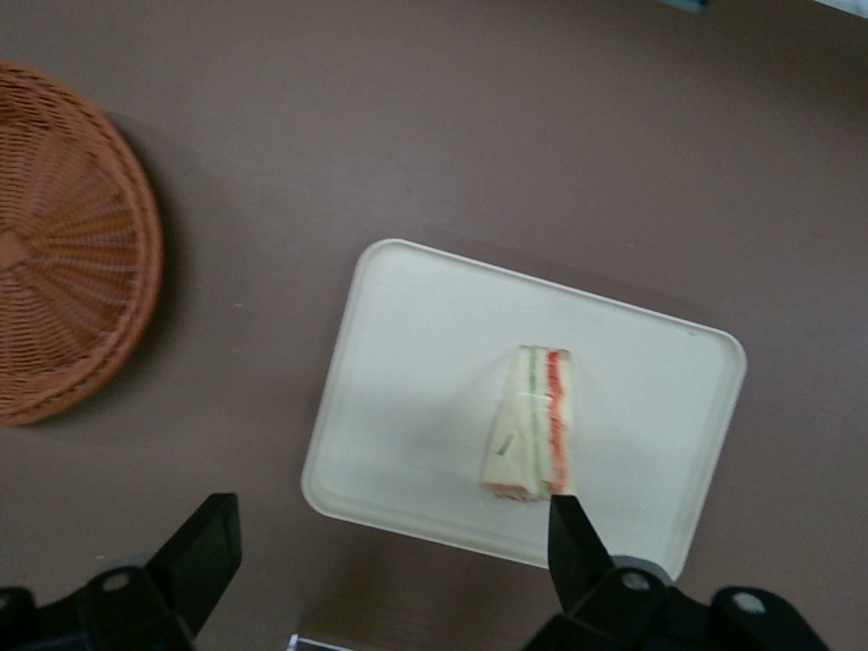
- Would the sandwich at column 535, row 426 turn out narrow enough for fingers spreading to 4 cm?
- No
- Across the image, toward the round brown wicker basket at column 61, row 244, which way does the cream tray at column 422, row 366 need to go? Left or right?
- Left
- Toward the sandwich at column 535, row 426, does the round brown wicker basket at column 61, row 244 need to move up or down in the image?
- Down
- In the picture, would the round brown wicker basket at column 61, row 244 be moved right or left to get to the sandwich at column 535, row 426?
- Right
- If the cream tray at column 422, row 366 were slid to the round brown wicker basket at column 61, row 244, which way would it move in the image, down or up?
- Up
